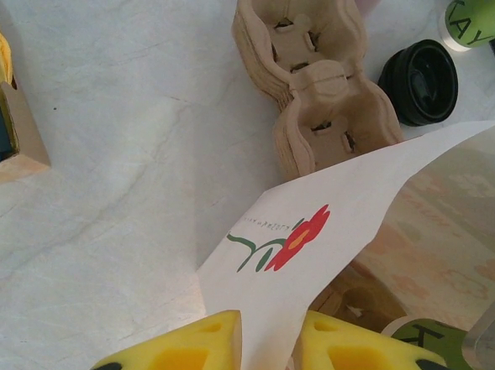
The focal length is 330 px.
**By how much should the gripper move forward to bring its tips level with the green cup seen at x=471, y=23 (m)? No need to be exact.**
That'd be 0.36 m.

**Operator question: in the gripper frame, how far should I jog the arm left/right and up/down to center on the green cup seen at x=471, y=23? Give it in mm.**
Shift 240 mm to the right and 93 mm up.

